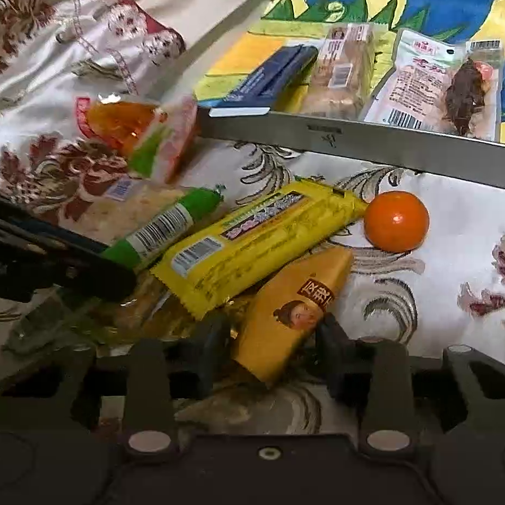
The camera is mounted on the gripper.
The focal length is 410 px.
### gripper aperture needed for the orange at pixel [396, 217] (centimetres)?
about 3.3 centimetres

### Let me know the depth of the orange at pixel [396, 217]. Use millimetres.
about 191 millimetres

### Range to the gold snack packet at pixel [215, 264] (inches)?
about 7.4 inches

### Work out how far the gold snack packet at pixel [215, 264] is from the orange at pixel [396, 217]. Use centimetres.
about 8.9 centimetres

